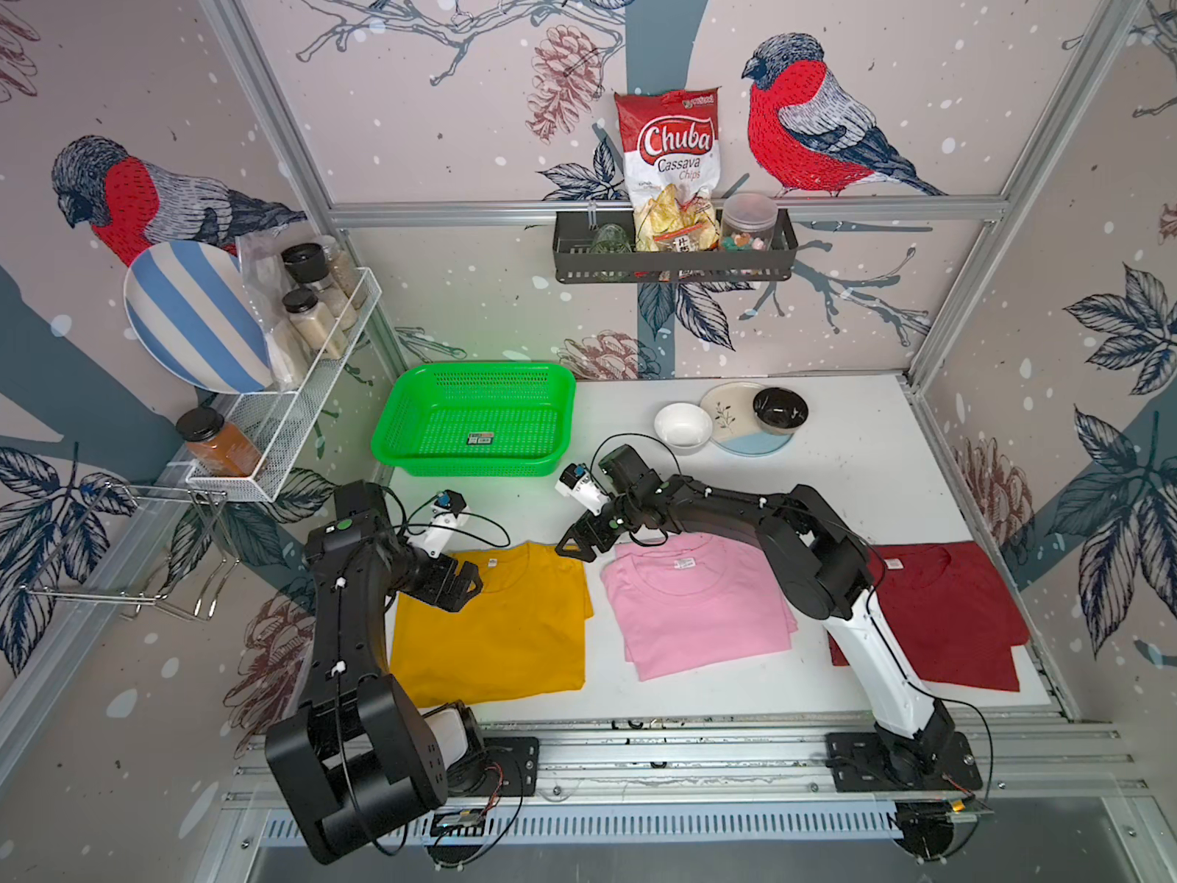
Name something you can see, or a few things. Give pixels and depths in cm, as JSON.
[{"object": "chrome wire hanger rack", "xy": [133, 548], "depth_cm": 56.6}, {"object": "orange spice jar", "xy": [221, 449], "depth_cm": 62.4}, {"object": "Chuba cassava chips bag", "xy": [671, 138], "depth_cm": 80.2}, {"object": "green glass jar", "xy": [607, 238], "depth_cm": 91.6}, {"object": "blue striped plate", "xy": [190, 304], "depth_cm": 68.0}, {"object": "clear plastic bag", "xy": [261, 252], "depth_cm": 71.8}]
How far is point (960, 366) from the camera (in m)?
1.159
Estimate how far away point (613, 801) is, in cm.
72.4
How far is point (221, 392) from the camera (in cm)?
70.1
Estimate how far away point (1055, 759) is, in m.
0.759
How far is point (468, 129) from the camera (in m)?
0.875
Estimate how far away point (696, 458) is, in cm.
108.0
